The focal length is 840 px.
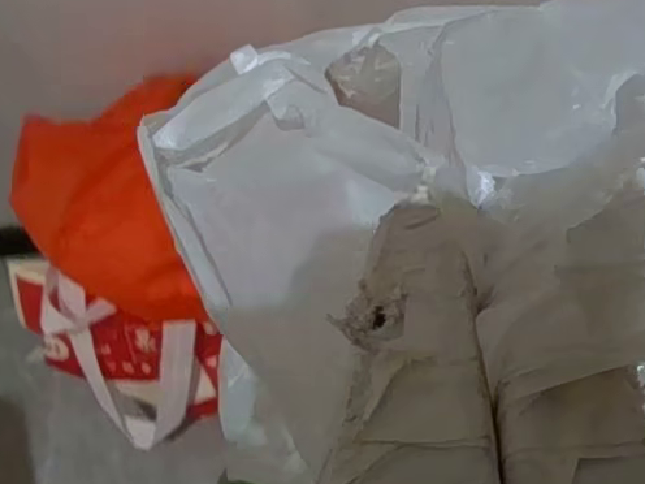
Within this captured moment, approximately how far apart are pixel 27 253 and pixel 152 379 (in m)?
0.330

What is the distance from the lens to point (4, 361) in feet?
2.927

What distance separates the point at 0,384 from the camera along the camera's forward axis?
2.887 ft

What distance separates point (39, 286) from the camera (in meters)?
0.683

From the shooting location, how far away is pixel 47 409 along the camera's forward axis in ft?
2.815

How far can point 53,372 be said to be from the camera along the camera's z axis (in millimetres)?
879

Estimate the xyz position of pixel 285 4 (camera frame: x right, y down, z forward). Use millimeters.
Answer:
(-27, -182, 658)

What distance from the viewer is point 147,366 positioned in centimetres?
67.8

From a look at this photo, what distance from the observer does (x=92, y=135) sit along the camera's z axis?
0.633 m

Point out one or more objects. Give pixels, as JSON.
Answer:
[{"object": "trash bag", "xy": [604, 223]}]

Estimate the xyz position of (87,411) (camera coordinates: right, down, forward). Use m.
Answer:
(-0.230, 0.169, 0.851)

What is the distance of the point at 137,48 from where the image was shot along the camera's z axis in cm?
70.2
